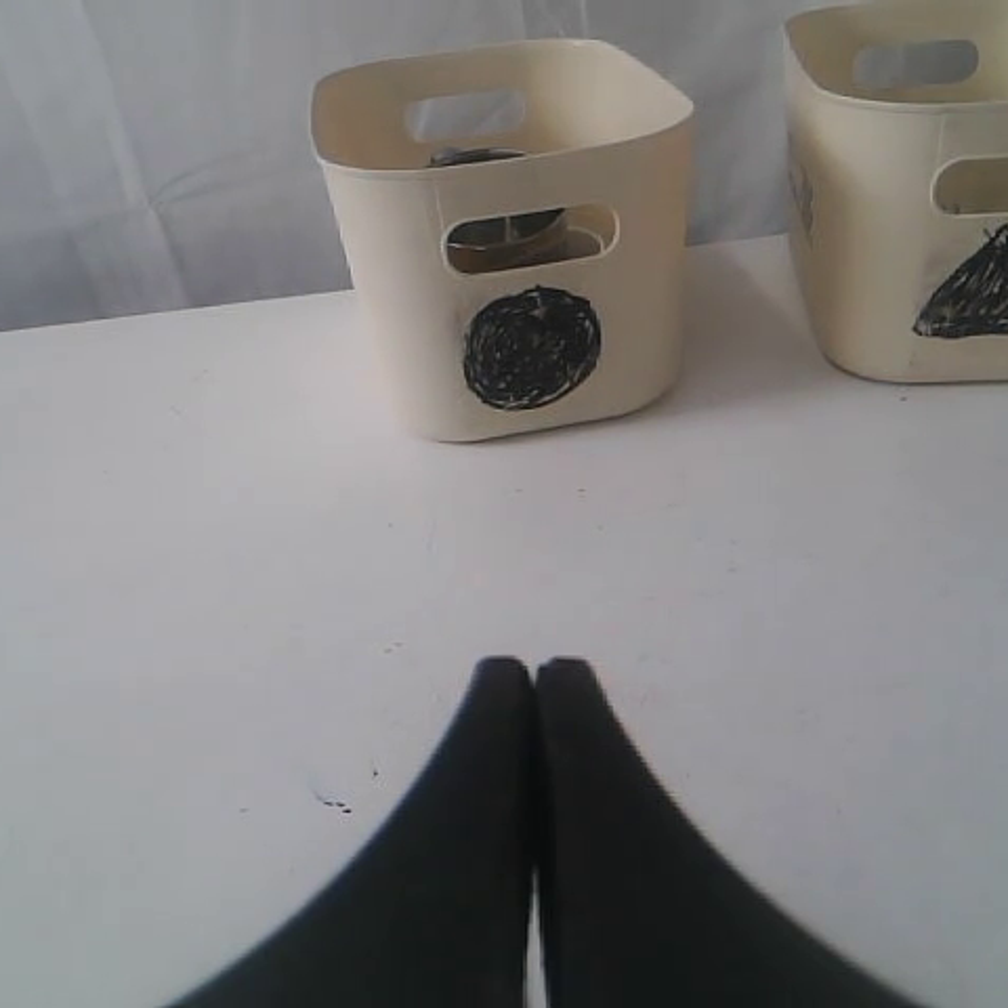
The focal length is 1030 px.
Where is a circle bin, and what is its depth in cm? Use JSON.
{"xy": [496, 345], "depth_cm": 48.6}
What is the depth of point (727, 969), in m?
0.062
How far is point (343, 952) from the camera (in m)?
0.064
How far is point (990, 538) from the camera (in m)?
0.425
